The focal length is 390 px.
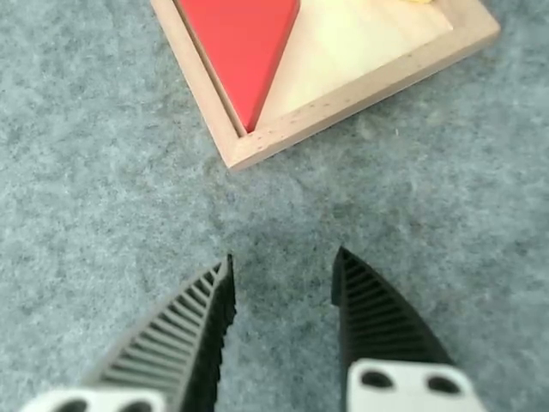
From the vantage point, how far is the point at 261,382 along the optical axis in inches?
4.96

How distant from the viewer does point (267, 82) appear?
0.141 metres

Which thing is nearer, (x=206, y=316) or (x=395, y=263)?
(x=206, y=316)

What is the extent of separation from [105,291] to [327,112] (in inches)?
4.06

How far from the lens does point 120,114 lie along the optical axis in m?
0.160

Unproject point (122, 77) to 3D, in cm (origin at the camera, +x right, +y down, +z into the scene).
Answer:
(-6.4, -5.5, 16.4)

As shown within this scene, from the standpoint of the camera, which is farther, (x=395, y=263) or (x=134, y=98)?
(x=134, y=98)

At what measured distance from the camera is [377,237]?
13.0 cm

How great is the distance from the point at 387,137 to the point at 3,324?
16.0 cm

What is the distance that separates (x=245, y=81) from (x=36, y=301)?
0.375ft

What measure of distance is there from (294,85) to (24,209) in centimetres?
11.9

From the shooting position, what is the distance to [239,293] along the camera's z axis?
13.4cm

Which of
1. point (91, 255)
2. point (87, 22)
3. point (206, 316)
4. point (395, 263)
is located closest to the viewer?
point (206, 316)

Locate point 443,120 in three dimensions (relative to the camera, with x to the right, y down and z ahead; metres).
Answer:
(0.059, -0.030, 0.135)

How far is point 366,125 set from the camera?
0.140 m

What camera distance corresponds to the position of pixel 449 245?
0.125 meters

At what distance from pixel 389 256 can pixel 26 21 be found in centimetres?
19.3

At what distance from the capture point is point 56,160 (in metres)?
0.161

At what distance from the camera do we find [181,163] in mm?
150

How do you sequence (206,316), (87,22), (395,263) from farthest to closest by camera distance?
(87,22), (395,263), (206,316)

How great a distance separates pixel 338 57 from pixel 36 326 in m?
0.151

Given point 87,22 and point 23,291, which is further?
point 87,22

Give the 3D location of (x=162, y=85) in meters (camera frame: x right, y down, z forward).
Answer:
(-0.046, -0.050, 0.160)
